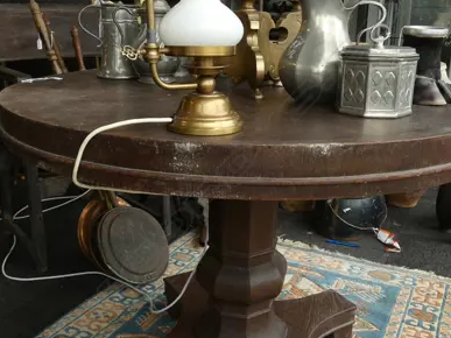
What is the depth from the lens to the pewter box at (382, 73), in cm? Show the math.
Edge pixels: (387, 29), (387, 118)
Physical span across the view ≈ 15.8 cm
Apparent span = 118 - 29 = 89 px
Focal length ≈ 570 px
Depth = focal length · physical span / apparent span = 570 · 15.8 / 89 = 101.2 cm
